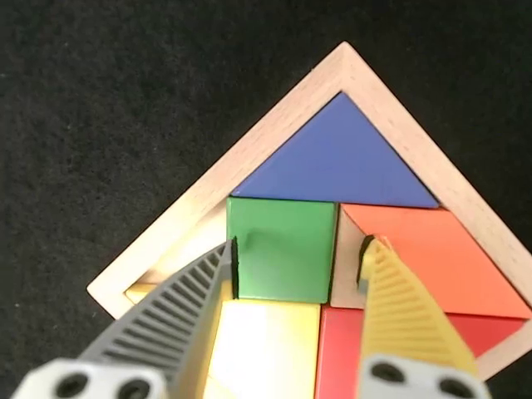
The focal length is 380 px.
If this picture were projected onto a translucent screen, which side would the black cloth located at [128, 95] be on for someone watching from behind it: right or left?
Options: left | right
right
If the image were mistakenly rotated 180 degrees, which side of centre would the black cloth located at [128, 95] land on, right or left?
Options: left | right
right
